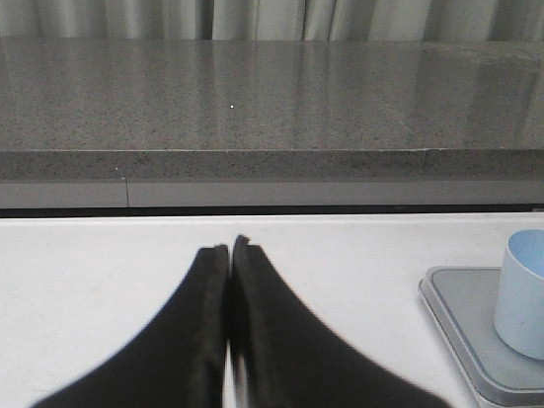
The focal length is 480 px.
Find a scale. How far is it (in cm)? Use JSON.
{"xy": [505, 379], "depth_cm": 36.6}
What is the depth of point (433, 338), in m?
0.451
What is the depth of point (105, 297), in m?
0.491
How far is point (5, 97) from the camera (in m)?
0.746
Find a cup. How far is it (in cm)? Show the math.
Position in the image: (518, 320)
Edge pixels: (519, 231), (519, 352)
Size in the image = 352 - 231 = 121 px
True size ≈ 9.5 cm
Distance from the camera = focal length · true size / size in the image = 480 · 9.5 / 121 = 37.7 cm
